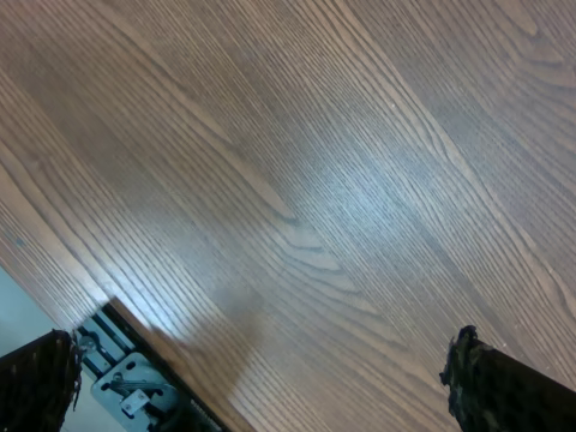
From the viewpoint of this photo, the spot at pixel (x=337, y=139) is 37.8 cm away.
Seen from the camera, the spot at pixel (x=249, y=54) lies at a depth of 36.4 cm.
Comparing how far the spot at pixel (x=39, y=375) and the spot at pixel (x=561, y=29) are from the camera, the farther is the spot at pixel (x=561, y=29).
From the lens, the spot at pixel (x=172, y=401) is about 38.0 cm away.
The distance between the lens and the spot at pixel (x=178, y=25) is 35.7 cm.
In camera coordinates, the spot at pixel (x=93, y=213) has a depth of 37.9 cm.
